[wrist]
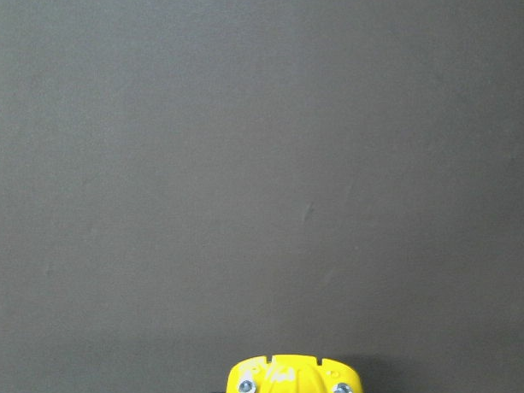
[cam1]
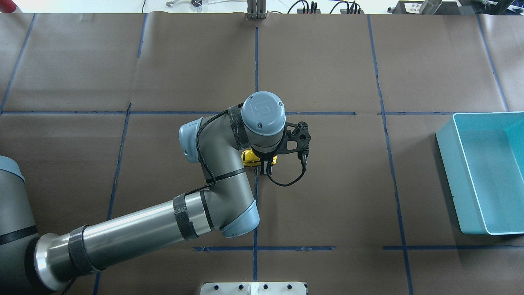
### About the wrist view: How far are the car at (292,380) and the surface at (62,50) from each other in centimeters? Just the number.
18.2

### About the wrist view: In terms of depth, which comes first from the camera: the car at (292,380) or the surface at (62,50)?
car at (292,380)

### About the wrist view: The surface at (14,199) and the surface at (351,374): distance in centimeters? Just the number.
17.2

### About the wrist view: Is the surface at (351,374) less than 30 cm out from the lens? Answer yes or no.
yes

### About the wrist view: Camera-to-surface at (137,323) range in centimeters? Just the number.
18.6

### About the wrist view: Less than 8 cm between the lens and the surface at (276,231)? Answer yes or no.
no

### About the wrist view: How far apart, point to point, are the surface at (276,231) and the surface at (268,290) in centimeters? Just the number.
2.7

